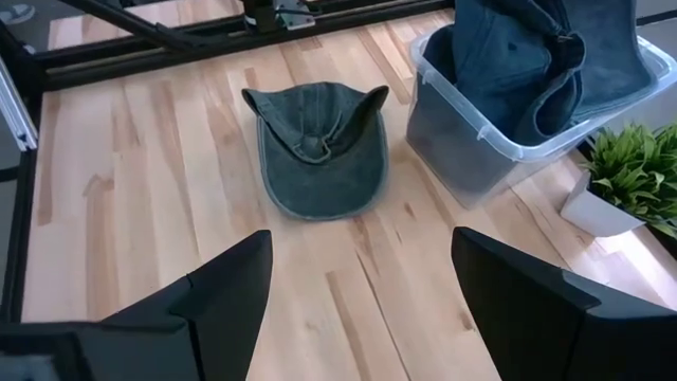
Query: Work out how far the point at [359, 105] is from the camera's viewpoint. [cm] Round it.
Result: roughly 45 centimeters
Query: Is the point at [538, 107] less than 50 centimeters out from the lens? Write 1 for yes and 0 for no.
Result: 1
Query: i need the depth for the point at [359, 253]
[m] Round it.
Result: roughly 0.41 meters
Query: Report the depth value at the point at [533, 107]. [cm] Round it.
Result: roughly 33 centimeters
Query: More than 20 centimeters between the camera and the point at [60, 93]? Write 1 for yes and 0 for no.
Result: 1
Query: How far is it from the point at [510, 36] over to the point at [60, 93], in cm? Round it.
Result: roughly 63 centimeters
